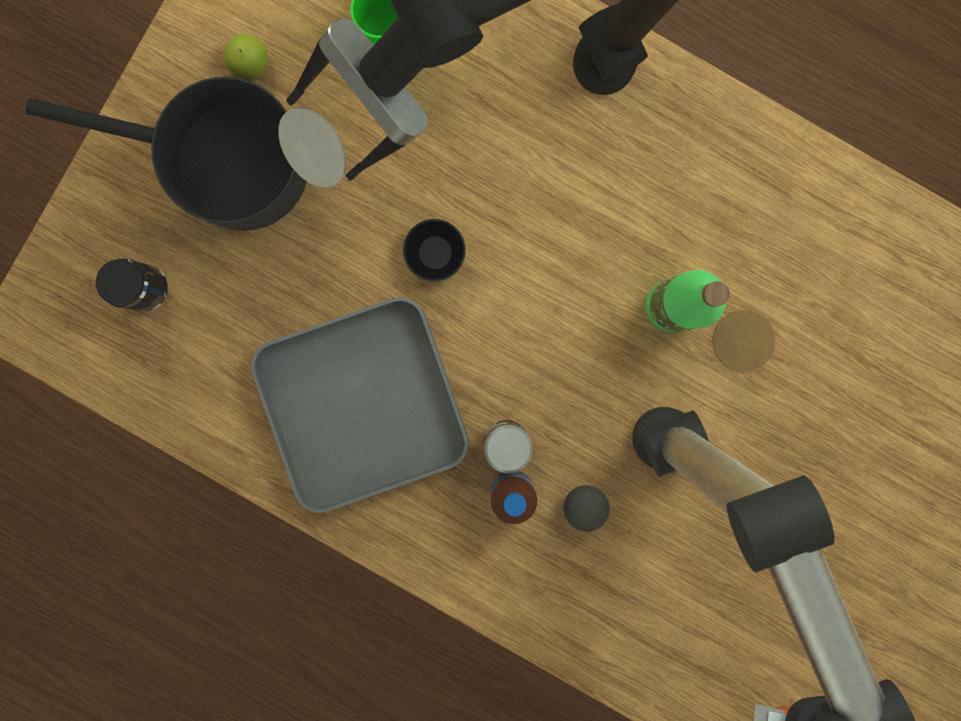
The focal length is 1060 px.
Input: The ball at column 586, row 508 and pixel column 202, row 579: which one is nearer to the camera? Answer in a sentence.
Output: Pretty sure it's the ball at column 586, row 508.
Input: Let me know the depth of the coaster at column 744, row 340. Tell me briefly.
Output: Close to 156 centimetres.
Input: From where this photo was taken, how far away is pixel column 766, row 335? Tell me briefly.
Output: Depth: 156 centimetres.
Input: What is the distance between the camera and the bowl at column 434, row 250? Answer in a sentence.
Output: Its depth is about 156 centimetres.
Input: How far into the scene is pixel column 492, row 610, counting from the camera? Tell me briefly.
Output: Roughly 156 centimetres from the viewpoint.
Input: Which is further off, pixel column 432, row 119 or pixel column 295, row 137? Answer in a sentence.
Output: My answer is pixel column 432, row 119.
